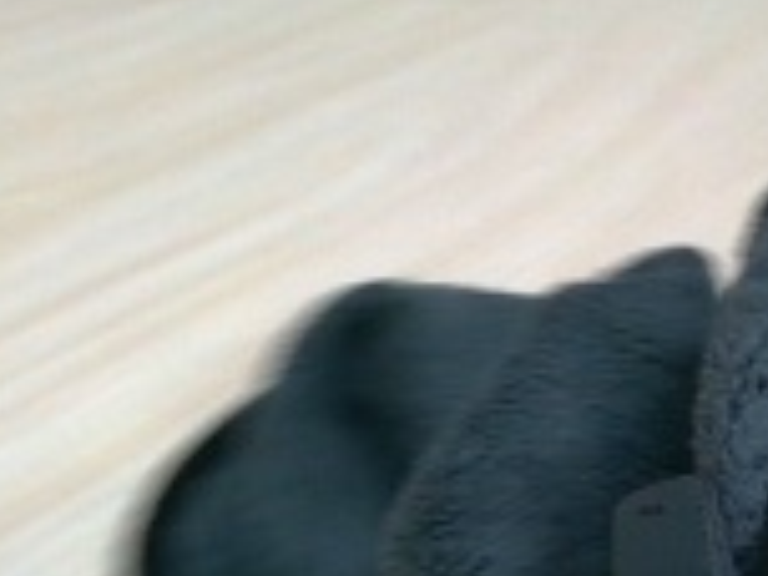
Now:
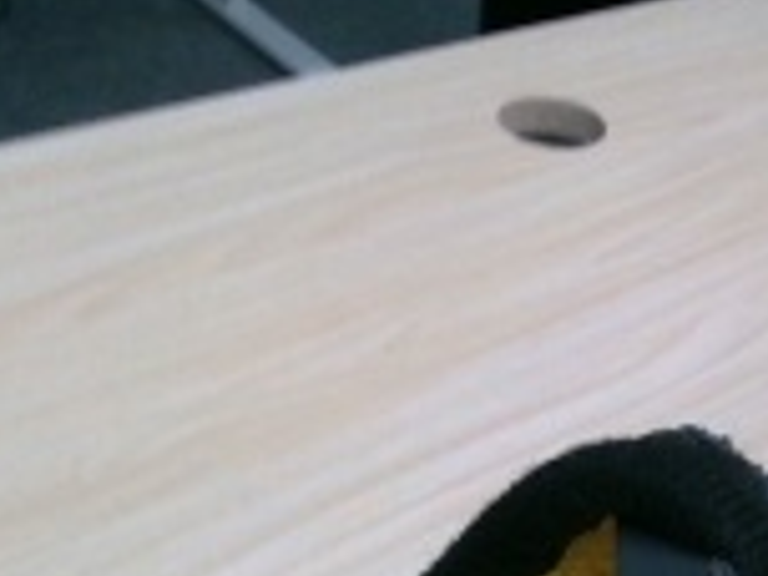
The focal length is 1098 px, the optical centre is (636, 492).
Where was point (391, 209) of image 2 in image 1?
[9, 41]
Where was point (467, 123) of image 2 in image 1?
out of view
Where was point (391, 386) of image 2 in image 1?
[10, 234]
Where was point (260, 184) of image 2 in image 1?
out of view
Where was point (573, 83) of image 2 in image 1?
out of view
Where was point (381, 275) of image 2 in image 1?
out of view
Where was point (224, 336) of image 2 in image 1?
out of view
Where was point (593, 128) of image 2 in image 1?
out of view
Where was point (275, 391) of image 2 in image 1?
out of view
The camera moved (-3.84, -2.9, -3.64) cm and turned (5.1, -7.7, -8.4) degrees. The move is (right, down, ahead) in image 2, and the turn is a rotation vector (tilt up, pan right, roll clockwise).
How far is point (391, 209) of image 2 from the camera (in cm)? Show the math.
Same point in image 1: (9, 41)
Lens distortion: too large to triangulate
Depth by eye ~ 42.7 cm
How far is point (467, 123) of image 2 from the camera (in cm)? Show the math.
Same point in image 1: out of view, so can't triangulate
Depth by eye ~ 48.6 cm
